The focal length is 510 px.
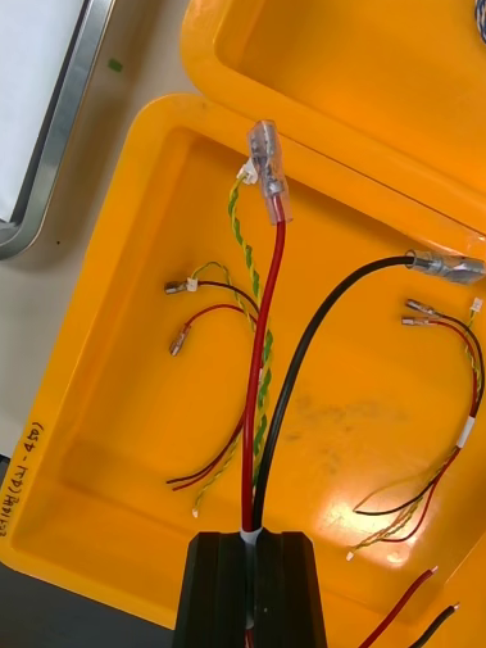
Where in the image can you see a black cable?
(305,343)

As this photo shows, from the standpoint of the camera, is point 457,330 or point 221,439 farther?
point 221,439

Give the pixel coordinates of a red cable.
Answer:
(254, 386)

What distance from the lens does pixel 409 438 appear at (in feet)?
1.14

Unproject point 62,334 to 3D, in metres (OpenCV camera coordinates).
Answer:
(-0.094, 0.005, 0.267)

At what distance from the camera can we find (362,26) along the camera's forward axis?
25.9cm

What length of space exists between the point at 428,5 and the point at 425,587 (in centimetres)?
39.8

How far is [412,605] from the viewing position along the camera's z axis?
40.0 cm

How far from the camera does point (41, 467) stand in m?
0.30

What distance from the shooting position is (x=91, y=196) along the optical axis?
0.31 metres

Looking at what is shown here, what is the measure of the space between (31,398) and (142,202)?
7.62 inches

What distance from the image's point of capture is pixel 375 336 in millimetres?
322

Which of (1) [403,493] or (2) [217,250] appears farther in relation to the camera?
(1) [403,493]

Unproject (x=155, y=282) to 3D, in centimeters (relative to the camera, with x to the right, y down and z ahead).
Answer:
(-5.5, -2.6, 31.9)

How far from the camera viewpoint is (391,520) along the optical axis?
0.37 metres

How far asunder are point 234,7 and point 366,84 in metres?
0.09

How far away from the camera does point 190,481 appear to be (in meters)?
0.37

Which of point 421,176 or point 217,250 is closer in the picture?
point 421,176
